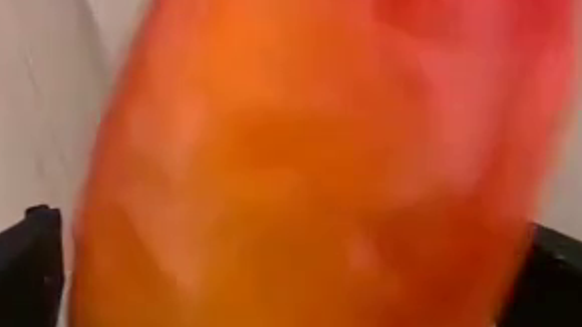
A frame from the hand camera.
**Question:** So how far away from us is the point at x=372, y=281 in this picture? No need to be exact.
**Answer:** 7 cm

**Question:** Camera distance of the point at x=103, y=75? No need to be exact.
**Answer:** 13 cm

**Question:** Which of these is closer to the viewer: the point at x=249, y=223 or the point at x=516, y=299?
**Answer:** the point at x=249, y=223

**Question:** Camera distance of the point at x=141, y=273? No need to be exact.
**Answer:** 7 cm

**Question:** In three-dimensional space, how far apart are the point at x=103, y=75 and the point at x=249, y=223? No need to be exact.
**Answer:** 8 cm

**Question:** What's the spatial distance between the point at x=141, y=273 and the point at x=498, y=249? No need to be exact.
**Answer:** 4 cm

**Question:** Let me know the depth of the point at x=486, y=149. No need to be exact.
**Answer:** 8 cm

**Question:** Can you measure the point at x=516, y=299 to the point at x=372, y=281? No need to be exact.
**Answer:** 4 cm

